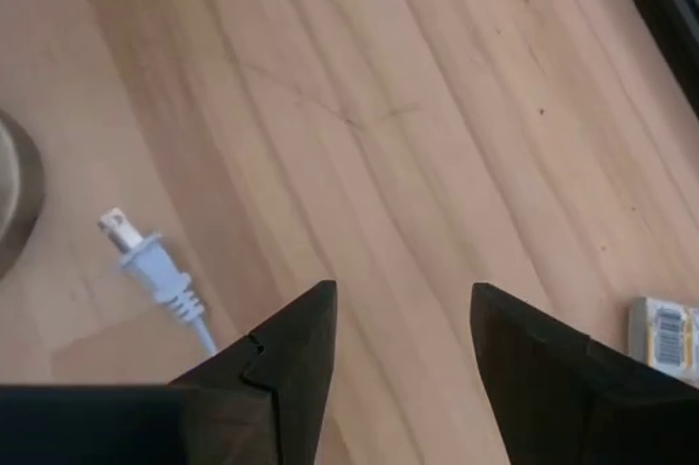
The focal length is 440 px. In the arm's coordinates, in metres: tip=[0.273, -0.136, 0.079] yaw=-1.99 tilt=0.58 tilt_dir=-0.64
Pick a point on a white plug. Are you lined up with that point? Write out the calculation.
White plug: at (140, 264)
Going straight down, the gripper lands at: (365, 306)
Gap right in the picture ≈ -0.091 m
Gap up in the picture ≈ 0.016 m
Picture right, in the arm's axes = (cos(yaw), sin(yaw)) = (cos(-1.99), sin(-1.99)) = (-0.407, -0.913)
Picture up, in the arm's axes = (-sin(yaw), cos(yaw)) = (0.913, -0.407)
Move = gap right × picture right + gap up × picture up = -0.091 × (-0.407, -0.913) + 0.016 × (0.913, -0.407) = (0.052, 0.077) m
New position = tip + move = (0.273, -0.136) + (0.052, 0.077) = (0.325, -0.059) m
Distance to move = √(0.052² + 0.077²) = 0.093 m
Lined up (within 0.02 m)? 0.093 ≥ 0.02, so no
